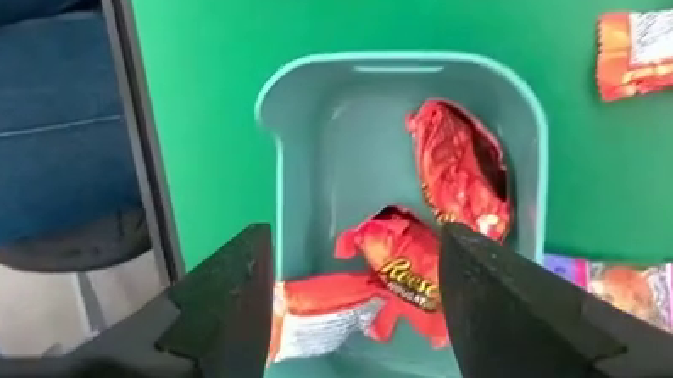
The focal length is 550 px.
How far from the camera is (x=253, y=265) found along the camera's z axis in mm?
83

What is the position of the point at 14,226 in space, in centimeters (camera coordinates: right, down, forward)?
(-31.5, 3.7, 52.4)

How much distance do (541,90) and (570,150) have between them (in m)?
0.027

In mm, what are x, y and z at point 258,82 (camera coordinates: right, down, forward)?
(-39, -53, 269)

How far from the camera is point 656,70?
7.77 inches

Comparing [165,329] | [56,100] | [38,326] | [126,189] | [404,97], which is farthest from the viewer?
[38,326]

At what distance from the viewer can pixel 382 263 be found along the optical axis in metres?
0.233

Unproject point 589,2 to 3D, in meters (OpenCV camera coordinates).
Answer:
(0.100, -0.074, 0.220)

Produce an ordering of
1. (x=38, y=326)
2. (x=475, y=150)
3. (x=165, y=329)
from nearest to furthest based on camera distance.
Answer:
(x=165, y=329), (x=475, y=150), (x=38, y=326)

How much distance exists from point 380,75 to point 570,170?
0.088m

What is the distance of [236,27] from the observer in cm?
26.8

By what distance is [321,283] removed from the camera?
234 mm

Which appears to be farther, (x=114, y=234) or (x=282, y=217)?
(x=114, y=234)

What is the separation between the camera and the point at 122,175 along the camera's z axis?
494 mm

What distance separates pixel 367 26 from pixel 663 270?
0.158 meters

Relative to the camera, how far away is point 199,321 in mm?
66

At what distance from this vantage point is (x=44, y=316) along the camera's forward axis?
1396 millimetres

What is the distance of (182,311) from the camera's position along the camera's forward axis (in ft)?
0.225

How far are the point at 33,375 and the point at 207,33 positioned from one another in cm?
25.9

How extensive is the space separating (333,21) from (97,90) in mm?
290

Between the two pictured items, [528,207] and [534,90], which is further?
[534,90]

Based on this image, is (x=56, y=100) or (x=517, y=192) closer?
(x=517, y=192)

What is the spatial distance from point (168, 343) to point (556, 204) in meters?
0.208
